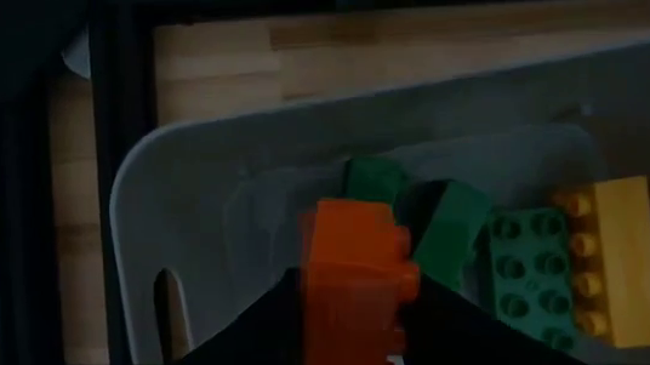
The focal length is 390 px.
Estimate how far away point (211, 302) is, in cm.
16.7
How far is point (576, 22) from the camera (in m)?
0.18
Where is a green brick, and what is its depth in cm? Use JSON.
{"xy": [377, 177], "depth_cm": 15.0}
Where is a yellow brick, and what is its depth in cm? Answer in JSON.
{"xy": [616, 284], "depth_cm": 14.7}
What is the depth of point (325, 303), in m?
0.09
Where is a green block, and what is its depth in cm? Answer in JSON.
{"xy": [525, 258], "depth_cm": 16.2}
